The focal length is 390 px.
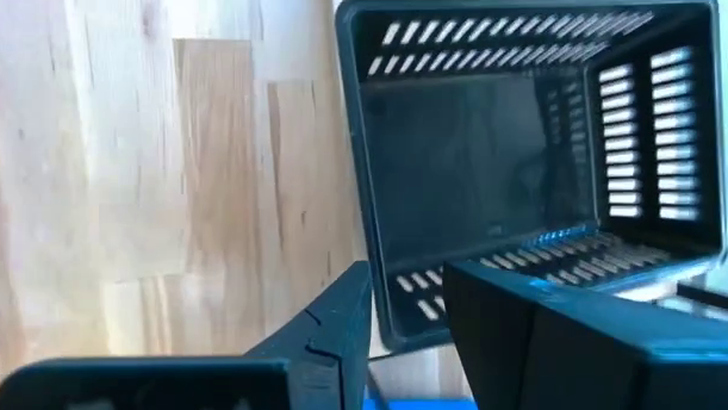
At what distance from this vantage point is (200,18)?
19.7cm

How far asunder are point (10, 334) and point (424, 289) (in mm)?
206

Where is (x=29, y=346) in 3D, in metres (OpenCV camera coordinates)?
(-0.162, 0.068, 0.187)

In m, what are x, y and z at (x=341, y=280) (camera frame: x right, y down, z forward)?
(-0.005, 0.018, 0.092)

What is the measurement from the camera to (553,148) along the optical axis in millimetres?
255

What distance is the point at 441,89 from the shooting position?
23.3cm

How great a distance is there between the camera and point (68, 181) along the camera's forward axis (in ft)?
0.61

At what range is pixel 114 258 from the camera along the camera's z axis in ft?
0.64

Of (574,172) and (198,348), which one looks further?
(574,172)

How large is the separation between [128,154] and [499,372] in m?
0.20

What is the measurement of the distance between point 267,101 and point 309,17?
52 millimetres

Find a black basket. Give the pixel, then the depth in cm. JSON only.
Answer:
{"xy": [527, 149], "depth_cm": 25.0}

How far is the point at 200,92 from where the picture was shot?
0.654 feet

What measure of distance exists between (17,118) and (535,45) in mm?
265

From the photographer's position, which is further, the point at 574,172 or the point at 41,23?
the point at 574,172

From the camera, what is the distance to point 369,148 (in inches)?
8.82

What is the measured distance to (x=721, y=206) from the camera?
20.0 centimetres
